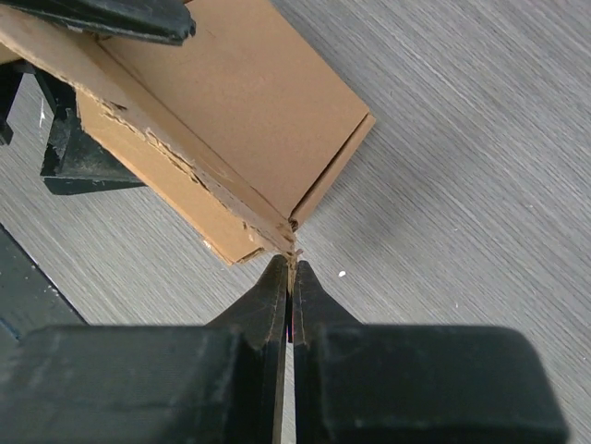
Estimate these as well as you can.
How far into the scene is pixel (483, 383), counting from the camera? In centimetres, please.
3.1
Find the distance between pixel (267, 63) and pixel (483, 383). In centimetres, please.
18.1
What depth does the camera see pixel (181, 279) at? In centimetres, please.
28.7
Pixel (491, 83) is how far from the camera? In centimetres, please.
23.3
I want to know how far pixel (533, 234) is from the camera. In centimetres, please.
23.5
